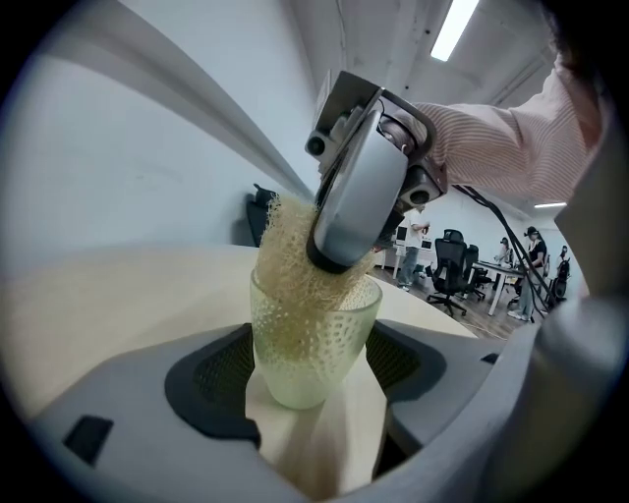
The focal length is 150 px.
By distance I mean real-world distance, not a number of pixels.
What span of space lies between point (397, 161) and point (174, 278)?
0.383 m

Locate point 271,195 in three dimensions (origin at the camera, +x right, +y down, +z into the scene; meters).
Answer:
(-0.320, -0.429, 1.127)

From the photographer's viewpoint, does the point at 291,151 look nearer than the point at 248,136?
No

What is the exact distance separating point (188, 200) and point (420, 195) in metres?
0.859

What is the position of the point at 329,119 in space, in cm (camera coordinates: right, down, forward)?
(1.8, -13.4, 12.3)

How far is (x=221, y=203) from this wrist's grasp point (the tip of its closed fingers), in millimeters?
960

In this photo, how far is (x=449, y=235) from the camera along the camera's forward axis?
5.001ft

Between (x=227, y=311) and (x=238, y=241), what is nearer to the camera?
(x=227, y=311)

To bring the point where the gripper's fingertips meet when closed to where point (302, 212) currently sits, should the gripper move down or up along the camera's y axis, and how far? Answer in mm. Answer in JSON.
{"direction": "up", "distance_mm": 74}

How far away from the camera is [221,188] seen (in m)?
0.780

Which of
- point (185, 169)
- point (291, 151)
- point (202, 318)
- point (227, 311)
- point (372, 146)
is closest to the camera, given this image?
point (372, 146)

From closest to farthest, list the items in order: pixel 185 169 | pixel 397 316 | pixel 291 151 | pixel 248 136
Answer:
pixel 397 316 → pixel 185 169 → pixel 248 136 → pixel 291 151

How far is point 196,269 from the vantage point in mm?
304

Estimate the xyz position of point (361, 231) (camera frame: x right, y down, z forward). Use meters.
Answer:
(0.026, -0.010, 0.075)

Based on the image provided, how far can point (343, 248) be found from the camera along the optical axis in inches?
2.96

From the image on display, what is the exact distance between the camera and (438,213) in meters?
3.466

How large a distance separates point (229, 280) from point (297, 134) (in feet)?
5.552

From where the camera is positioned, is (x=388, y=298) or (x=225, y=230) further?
(x=225, y=230)

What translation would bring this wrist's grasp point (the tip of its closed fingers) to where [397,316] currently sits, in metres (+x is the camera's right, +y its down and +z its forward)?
(0.146, 0.068, 0.122)

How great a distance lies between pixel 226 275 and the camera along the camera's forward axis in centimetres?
30.8

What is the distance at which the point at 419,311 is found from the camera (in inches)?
9.87

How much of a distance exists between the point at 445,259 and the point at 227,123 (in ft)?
8.399

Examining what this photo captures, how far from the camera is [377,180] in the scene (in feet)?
0.247

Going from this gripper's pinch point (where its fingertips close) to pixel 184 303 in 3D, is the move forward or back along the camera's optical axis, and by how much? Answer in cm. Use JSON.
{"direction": "forward", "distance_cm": 6.2}

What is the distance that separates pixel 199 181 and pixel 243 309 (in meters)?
0.765

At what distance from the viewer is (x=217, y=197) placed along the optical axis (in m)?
0.767

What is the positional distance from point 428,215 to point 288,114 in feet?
14.269
